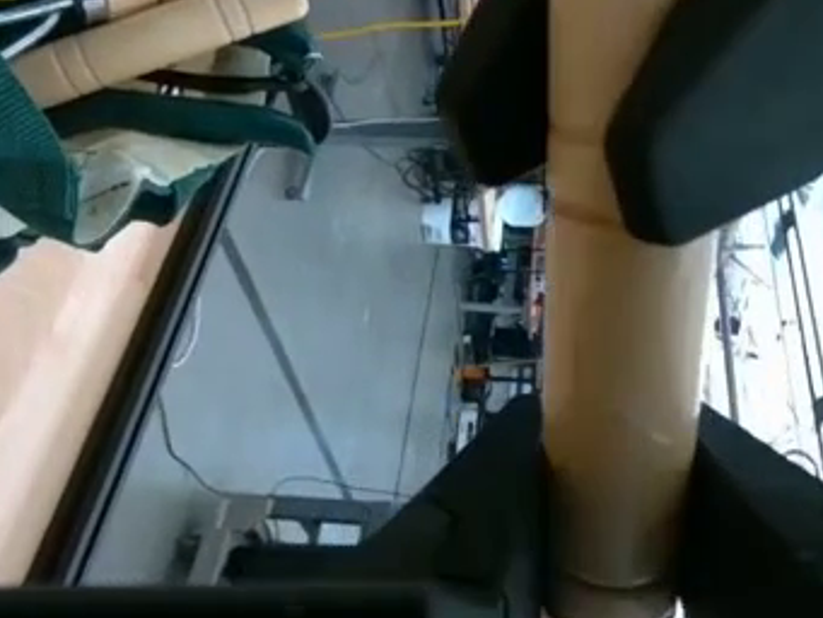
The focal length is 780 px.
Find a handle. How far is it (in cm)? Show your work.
Location: (611, 409)
Edge pixels: (546, 296), (705, 307)
Span in the image = √((705 - 546)² + (307 - 296)²) = 159 px
True span ≈ 1.6 cm
Distance = focal length × true span / span in the image = 780 × 1.6 / 159 = 7.8 cm
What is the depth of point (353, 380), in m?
4.153
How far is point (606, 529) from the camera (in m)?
0.083
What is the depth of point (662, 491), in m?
0.082
